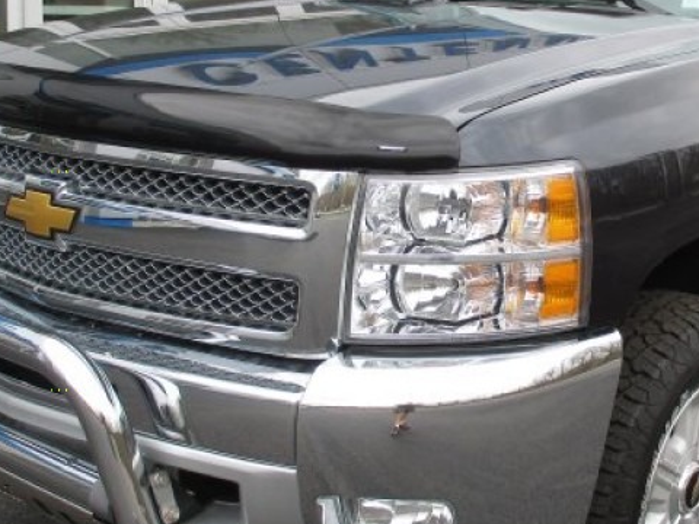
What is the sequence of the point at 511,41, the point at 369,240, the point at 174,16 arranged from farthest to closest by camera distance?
1. the point at 174,16
2. the point at 511,41
3. the point at 369,240

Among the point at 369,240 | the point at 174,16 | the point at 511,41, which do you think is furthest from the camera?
the point at 174,16

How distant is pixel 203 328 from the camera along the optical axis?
7.98ft

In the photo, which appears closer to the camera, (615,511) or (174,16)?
(615,511)

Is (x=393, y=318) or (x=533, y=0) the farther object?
(x=533, y=0)

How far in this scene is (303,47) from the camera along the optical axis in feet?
9.03

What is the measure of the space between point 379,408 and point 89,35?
1.31 metres

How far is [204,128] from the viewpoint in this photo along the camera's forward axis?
231 centimetres

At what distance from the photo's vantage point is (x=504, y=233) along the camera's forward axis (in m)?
2.28

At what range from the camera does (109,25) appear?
3.18 metres

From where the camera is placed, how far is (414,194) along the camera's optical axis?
2.24 meters

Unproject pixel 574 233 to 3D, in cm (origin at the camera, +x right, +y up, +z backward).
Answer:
(42, 5, -232)

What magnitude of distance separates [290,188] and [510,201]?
40 centimetres

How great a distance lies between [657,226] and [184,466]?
1.04m

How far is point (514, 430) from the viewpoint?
89.0 inches

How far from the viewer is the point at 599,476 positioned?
2479 mm

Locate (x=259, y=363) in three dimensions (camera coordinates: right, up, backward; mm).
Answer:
(-162, -186, -2354)

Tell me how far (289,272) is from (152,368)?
1.06 ft

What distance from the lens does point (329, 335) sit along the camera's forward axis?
2.30 m

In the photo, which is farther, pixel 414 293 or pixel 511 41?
pixel 511 41

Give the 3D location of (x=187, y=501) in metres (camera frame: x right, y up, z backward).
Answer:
(-0.31, -0.46, -2.47)

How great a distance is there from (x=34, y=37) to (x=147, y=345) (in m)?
1.03

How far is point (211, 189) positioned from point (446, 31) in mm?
850
